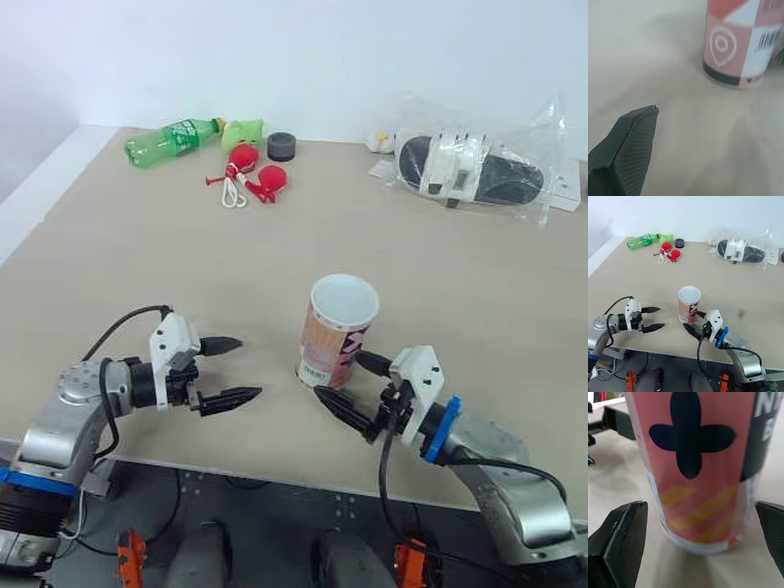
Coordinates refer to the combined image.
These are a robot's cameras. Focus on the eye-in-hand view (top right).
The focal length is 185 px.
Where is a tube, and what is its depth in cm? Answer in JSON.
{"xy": [740, 39], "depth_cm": 14.0}
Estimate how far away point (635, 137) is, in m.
0.07
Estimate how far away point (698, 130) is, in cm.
13.7
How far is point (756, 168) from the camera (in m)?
0.12
